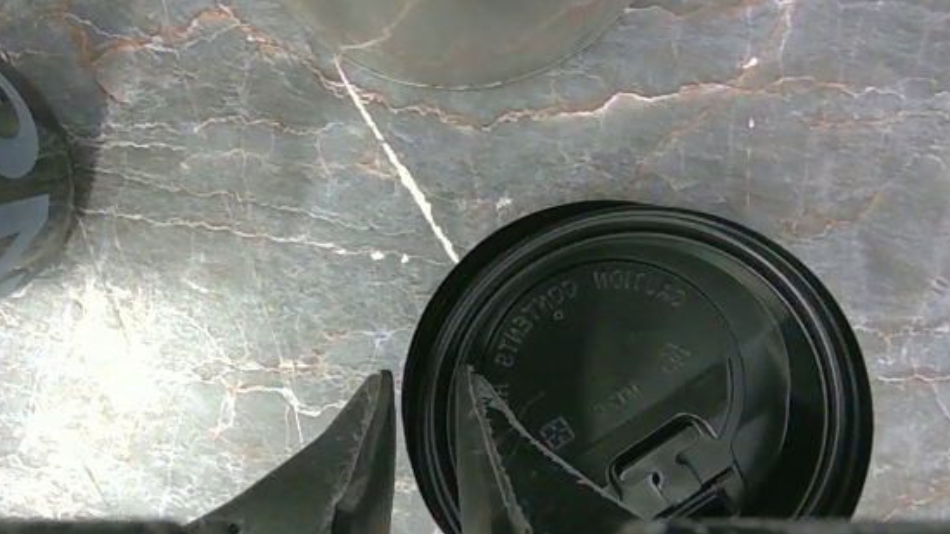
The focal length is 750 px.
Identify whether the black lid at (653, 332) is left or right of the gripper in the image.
Right.
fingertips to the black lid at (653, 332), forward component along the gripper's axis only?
19 millimetres.
